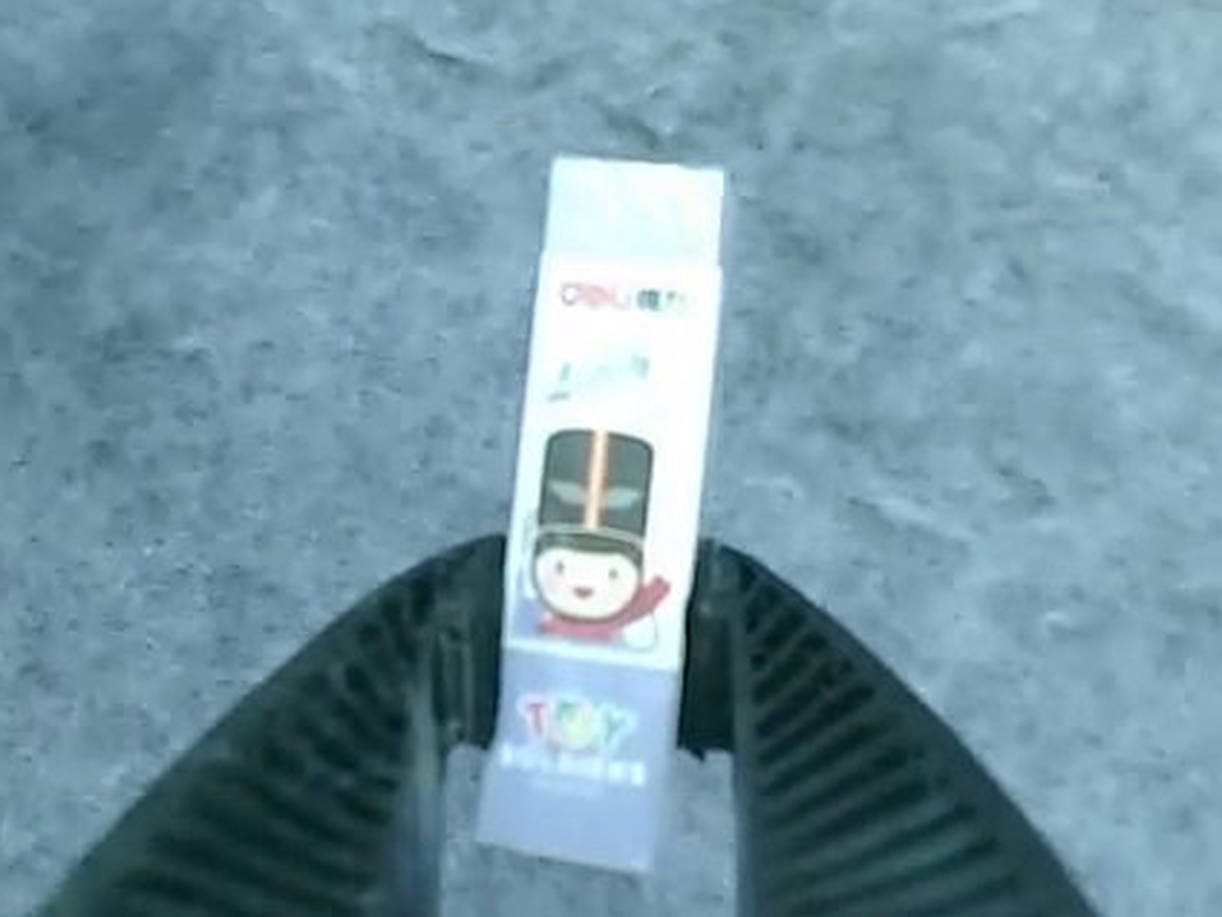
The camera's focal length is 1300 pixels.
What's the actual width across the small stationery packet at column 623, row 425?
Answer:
1.7 centimetres
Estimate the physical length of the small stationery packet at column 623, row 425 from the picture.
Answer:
6.4 centimetres
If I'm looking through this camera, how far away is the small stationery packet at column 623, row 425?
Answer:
12.0 centimetres
